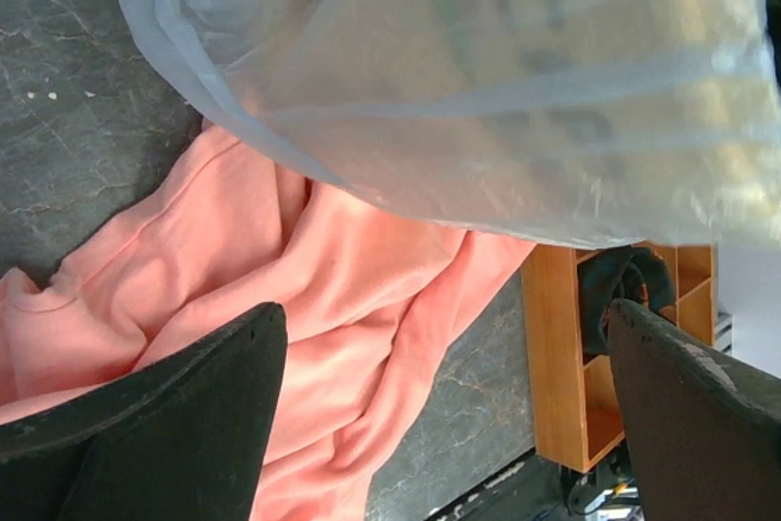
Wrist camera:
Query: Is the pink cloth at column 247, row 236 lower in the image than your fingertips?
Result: No.
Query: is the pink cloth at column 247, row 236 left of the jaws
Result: Yes.
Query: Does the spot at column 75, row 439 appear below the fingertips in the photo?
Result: Yes.
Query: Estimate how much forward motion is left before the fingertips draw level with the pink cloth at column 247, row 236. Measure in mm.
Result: 99 millimetres.
